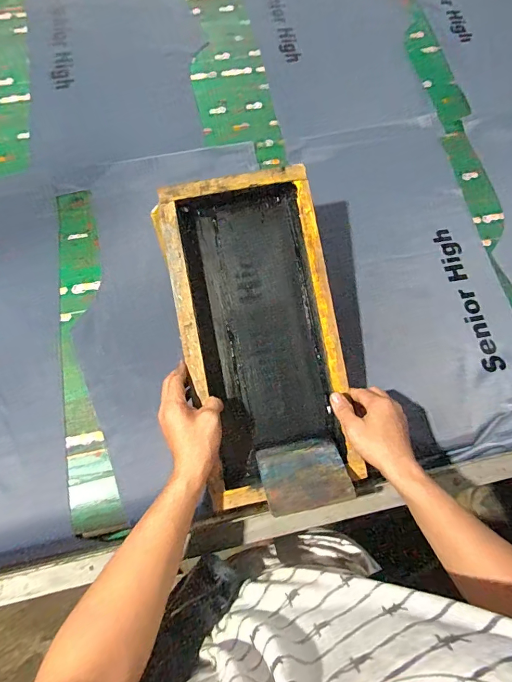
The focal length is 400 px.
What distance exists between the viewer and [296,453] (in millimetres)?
543

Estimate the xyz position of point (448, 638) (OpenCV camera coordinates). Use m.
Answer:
(0.139, 0.214, 0.286)

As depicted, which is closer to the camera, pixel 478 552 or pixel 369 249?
pixel 478 552

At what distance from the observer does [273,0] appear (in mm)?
968

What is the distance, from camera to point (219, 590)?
18.84 inches

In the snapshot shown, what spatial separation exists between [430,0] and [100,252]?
107.1 centimetres

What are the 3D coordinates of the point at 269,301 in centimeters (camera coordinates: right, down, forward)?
(2.0, -5.9, 59.3)

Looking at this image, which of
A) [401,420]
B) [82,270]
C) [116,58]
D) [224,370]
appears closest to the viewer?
[401,420]

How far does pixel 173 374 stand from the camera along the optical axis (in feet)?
1.69

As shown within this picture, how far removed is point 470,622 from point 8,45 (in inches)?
50.01

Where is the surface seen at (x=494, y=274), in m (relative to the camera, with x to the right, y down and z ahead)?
(0.432, -0.121, 0.719)

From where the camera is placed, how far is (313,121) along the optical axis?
2.741 feet

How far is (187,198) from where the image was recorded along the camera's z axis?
1.844ft

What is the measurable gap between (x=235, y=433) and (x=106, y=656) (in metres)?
0.28

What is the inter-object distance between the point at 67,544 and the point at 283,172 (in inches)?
24.02

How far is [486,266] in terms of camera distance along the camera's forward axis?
0.72 m

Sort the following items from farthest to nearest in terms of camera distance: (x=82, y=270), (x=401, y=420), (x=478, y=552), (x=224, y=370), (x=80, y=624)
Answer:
(x=82, y=270), (x=224, y=370), (x=401, y=420), (x=478, y=552), (x=80, y=624)

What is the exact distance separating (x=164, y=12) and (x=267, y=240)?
711 millimetres

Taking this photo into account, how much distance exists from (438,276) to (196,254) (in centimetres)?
44.1

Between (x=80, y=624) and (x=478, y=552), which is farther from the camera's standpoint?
(x=478, y=552)

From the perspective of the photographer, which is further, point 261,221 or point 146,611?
point 261,221

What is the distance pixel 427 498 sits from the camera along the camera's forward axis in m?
0.44

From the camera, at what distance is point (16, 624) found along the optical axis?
1451 mm
